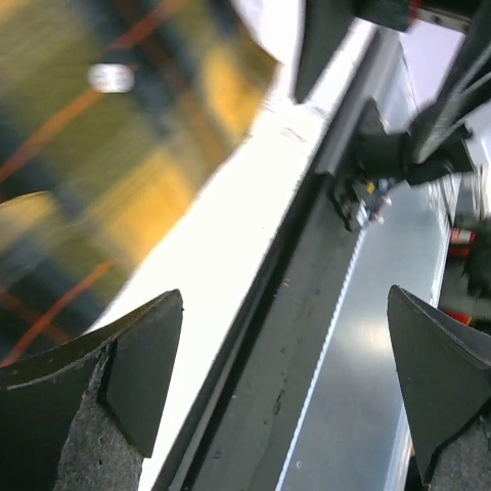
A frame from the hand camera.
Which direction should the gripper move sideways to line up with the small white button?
Left.
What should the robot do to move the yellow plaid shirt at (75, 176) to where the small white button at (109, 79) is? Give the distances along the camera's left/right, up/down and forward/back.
Right by 17 millimeters, up by 46 millimeters, back by 2 millimeters.
